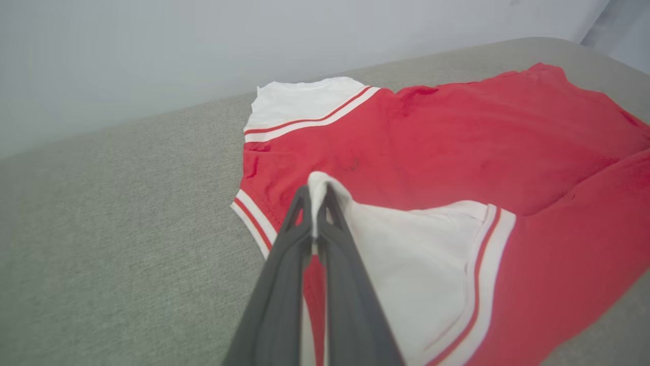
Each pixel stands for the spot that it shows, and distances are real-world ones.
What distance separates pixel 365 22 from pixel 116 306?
538 millimetres

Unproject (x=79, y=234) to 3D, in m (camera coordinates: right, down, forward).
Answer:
(-0.191, 0.047, 0.182)

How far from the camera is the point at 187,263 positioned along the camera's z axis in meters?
0.167

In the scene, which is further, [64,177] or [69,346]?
[64,177]

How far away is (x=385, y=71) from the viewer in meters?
0.370

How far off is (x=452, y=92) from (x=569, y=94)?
0.166 meters

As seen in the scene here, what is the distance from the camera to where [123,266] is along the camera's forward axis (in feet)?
0.543

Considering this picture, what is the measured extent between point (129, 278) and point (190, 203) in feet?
0.213

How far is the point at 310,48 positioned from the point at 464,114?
12.39 inches

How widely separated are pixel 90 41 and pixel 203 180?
0.317m

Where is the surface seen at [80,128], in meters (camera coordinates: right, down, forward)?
(-0.414, -0.077, 0.396)

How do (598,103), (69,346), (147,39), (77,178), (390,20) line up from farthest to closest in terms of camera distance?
(390,20)
(147,39)
(598,103)
(77,178)
(69,346)

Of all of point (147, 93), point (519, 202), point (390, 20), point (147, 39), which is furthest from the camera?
point (390, 20)

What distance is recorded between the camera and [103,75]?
1.191 ft

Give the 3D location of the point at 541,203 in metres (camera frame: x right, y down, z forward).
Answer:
(0.178, 0.024, 0.198)

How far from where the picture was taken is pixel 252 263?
16.7cm

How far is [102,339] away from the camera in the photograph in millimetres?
136

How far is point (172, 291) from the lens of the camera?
0.508 ft

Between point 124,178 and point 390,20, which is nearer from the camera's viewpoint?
point 124,178

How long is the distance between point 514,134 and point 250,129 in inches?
10.84

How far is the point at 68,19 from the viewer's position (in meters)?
0.304

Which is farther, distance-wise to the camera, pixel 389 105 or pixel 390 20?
pixel 390 20

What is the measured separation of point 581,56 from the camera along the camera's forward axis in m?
0.444
